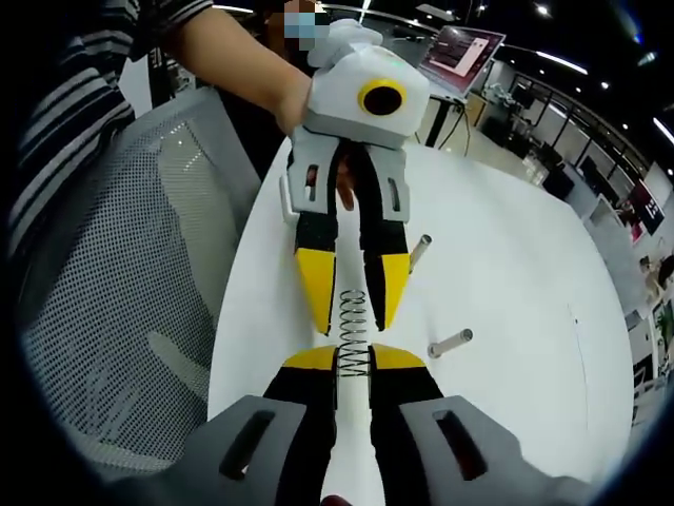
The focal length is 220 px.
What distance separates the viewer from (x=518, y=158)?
3.606 metres

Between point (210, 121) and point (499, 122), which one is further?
point (499, 122)

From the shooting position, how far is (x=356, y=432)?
142mm

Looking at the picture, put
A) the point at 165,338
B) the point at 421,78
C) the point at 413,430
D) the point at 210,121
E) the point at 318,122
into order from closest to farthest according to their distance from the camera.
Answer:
the point at 413,430 < the point at 421,78 < the point at 318,122 < the point at 165,338 < the point at 210,121

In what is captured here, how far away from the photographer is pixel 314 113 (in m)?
0.117

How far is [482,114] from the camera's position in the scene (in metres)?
3.429

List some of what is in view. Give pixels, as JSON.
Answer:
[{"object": "spring", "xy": [356, 328]}]

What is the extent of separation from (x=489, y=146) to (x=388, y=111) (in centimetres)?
476.1

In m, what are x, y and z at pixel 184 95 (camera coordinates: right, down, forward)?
(-0.180, -0.172, 0.154)

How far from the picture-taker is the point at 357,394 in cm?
16.5

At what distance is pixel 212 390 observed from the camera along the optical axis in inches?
5.58

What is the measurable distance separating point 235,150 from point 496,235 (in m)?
0.448

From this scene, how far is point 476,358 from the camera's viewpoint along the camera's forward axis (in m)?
0.196

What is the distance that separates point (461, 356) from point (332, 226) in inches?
7.80

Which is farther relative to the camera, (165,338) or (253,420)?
(165,338)

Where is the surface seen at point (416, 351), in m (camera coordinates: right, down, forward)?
(0.070, 0.101, 0.197)

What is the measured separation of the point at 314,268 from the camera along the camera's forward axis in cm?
12.1

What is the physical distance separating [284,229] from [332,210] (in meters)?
0.150
